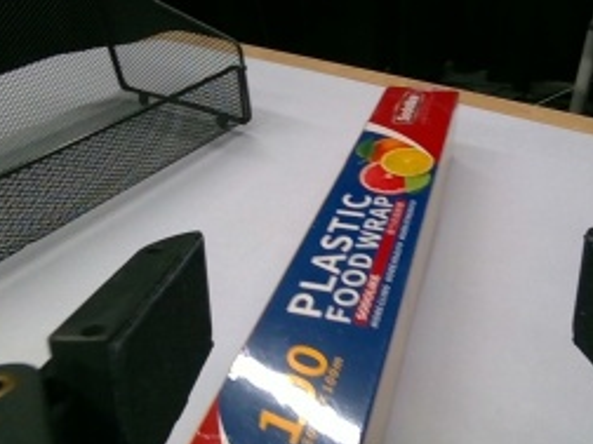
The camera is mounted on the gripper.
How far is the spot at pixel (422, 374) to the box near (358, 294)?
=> Around 6.5 centimetres
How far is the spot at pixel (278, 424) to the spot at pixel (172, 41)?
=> Around 36.6 centimetres
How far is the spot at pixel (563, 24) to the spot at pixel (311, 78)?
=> Around 162.5 centimetres
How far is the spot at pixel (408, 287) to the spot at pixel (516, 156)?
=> Around 22.3 centimetres
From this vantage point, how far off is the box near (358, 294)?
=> Around 20.1 centimetres
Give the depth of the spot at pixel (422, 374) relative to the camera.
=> Around 23.5 centimetres
